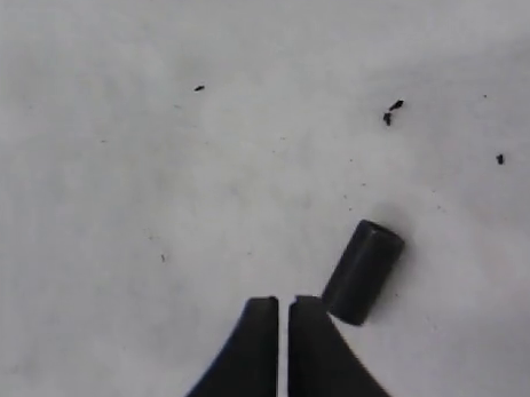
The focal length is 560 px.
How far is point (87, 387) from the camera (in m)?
0.247
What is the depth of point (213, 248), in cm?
22.9
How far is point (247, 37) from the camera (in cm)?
23.0
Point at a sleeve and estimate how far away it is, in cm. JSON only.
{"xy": [364, 271], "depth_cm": 19.5}
